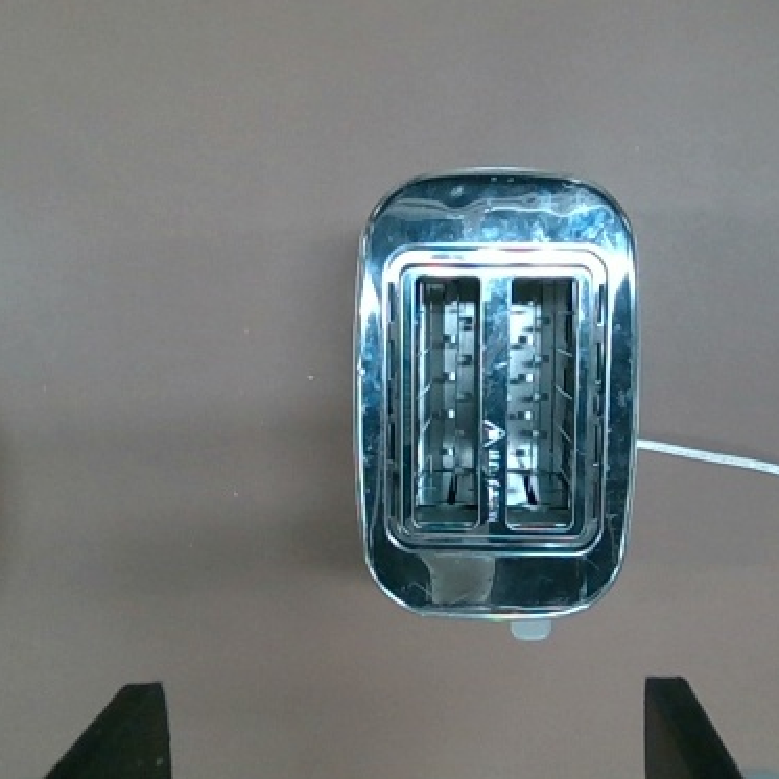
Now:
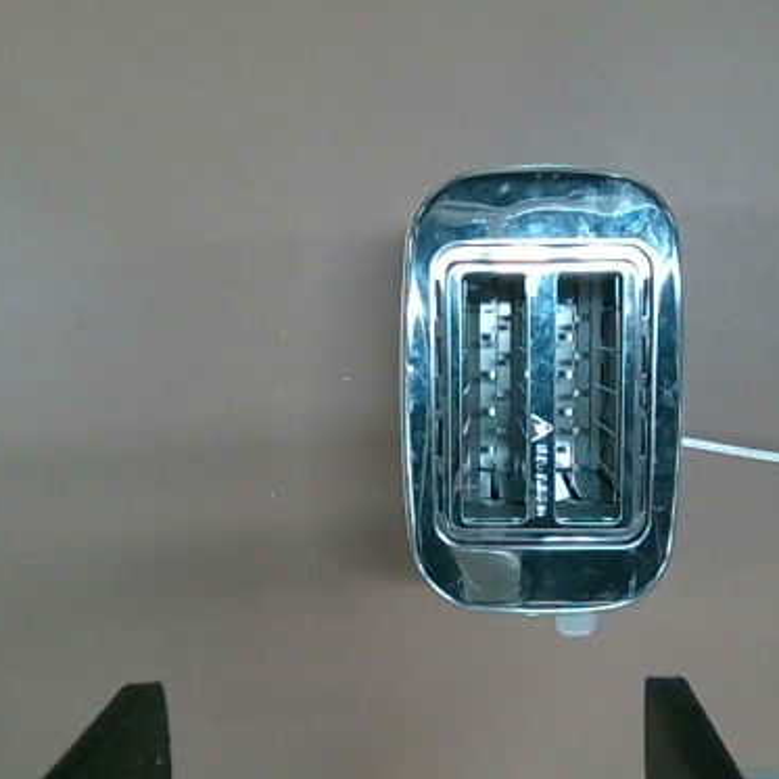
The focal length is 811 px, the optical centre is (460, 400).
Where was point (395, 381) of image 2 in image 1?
[350, 382]
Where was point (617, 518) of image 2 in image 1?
[569, 525]
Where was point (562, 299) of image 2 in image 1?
[522, 302]
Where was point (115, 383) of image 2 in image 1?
[78, 377]
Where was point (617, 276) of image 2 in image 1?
[573, 281]
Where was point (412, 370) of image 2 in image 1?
[364, 373]
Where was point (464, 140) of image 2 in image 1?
[431, 139]
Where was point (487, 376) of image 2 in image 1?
[448, 378]
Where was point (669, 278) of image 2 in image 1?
[624, 284]
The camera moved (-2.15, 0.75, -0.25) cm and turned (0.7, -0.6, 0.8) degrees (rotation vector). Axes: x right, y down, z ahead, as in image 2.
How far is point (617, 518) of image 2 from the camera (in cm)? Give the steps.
In image 1: (569, 525)
Lens distortion: small
Without the rotation = (569, 525) rotated by (-0.7, 0.6, -0.8) degrees = (580, 534)
Parallax in x = 580 - 617 = -37 px
Pixels from centre = 580 - 460 = 120 px
Depth = (focal length * move right - pixels from centre * move ahead) / parallax = (811 * (-2.15) - 120 * (-0.25)) / (-37) = (-1743.65 - (-30)) / (-37) = -1713.65 / (-37) = 46.3 cm
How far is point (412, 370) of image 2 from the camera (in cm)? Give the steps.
In image 1: (364, 373)
Lens distortion: small
Without the rotation = (364, 373) rotated by (-0.7, 0.6, -0.8) degrees = (372, 384)
Parallax in x = 372 - 412 = -40 px
Pixels from centre = 372 - 460 = -88 px
Depth = (focal length * move right - pixels from centre * move ahead) / parallax = (811 * (-2.15) - (-88) * (-0.25)) / (-40) = (-1743.65 - 22) / (-40) = -1765.65 / (-40) = 44.1 cm
